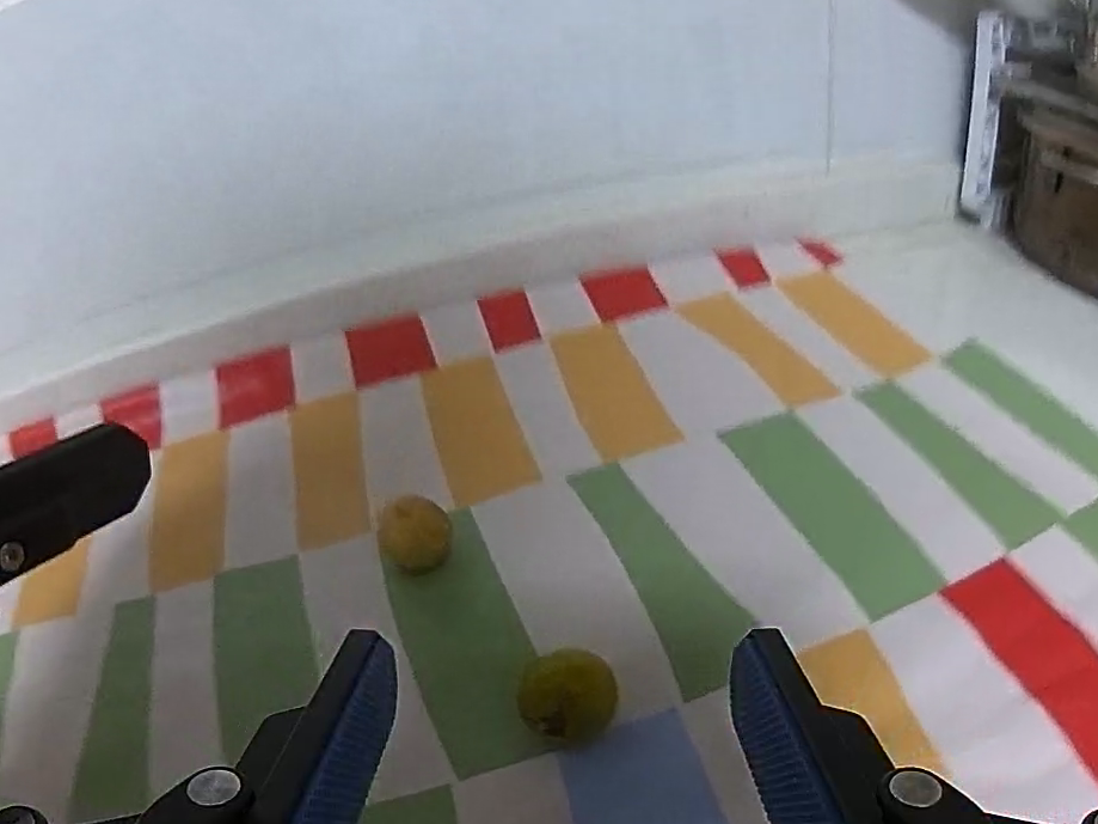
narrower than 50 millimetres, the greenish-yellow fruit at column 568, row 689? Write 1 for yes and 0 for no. 1
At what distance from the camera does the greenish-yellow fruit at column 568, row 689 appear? 193 millimetres
